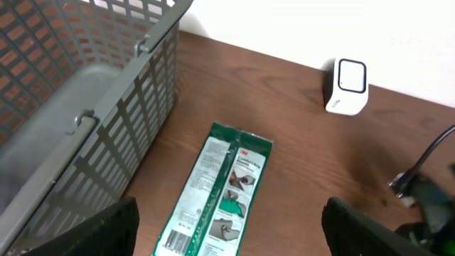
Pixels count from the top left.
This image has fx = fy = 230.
Is the package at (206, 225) less than 50cm from the gripper's fingertips? Answer: Yes.
